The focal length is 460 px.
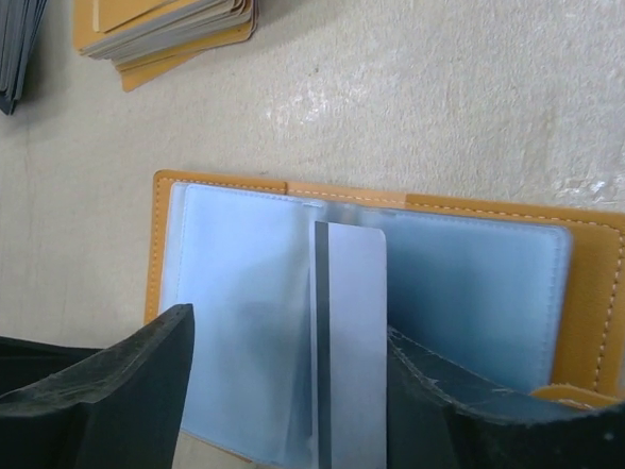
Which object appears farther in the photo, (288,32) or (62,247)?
(62,247)

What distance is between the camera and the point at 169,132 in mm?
203

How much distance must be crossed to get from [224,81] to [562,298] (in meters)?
0.14

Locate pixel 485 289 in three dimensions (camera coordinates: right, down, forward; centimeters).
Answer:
(4.5, 1.5, 12.6)

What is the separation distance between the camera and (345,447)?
117 millimetres

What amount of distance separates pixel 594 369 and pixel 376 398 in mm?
58

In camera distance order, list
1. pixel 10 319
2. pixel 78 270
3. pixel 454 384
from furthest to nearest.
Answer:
pixel 10 319 → pixel 78 270 → pixel 454 384

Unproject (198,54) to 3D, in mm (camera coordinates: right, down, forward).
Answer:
(-49, -77, 194)

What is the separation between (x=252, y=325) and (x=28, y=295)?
0.19 metres

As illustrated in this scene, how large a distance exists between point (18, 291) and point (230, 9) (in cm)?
22.1

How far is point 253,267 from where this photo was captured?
6.16 inches

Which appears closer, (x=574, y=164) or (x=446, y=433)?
(x=446, y=433)

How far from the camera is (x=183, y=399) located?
12.7 centimetres

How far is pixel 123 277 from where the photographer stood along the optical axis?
8.60 inches

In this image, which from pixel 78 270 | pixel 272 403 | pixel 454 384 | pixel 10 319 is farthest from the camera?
pixel 10 319

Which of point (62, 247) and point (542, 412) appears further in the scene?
point (62, 247)

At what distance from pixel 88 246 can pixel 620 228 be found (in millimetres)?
225

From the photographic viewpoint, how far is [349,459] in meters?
0.12

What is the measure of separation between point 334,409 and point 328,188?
7.4 centimetres

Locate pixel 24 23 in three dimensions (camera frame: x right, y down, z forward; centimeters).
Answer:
(-16.9, -12.4, 25.6)

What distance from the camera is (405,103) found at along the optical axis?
0.15 meters

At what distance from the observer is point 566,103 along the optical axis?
4.99 inches

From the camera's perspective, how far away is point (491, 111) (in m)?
0.14
